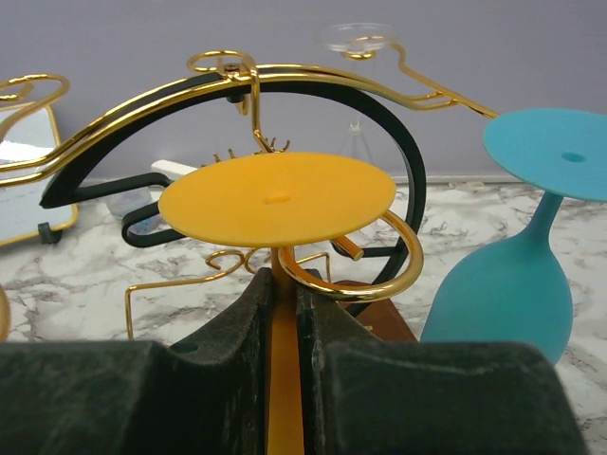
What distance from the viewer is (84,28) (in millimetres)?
492

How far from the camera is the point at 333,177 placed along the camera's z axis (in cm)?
12.5

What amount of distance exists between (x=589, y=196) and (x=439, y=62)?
1.389 feet

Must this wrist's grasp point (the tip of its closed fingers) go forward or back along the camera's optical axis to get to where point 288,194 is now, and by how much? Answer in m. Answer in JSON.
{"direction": "back", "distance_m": 0.031}

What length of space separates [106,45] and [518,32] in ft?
1.779

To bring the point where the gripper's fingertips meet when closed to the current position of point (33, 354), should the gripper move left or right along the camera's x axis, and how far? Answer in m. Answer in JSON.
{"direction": "left", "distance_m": 0.018}

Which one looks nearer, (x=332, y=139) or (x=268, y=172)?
(x=268, y=172)

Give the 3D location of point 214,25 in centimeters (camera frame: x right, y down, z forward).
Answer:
(-11.7, -26.5, 48.1)

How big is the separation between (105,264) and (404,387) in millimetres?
539

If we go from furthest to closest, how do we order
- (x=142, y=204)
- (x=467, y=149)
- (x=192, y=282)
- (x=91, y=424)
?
(x=467, y=149)
(x=142, y=204)
(x=192, y=282)
(x=91, y=424)

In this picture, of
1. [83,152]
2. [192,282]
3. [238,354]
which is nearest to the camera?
[238,354]

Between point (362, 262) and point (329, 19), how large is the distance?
31.0cm

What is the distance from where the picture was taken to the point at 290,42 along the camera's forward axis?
1.608 ft

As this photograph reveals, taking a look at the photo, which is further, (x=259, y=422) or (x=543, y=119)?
(x=543, y=119)

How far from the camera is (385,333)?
0.381 m

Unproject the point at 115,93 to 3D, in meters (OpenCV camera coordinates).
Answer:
(-0.284, -0.203, 0.552)

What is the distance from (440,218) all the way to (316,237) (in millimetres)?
465

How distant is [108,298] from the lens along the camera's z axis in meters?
0.453

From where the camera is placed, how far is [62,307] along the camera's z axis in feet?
1.462

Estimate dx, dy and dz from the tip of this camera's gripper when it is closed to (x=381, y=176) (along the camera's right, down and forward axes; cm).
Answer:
(3.2, -3.6, -2.5)

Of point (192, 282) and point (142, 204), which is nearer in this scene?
point (192, 282)

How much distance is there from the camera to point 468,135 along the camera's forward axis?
56.6 cm

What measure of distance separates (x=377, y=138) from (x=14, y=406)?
58.5 centimetres

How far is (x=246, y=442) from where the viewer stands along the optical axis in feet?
0.246

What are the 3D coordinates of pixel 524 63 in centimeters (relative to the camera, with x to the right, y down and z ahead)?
(29.1, -22.0, 48.9)

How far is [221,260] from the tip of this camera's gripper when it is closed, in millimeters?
355

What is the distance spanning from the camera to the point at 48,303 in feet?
1.478
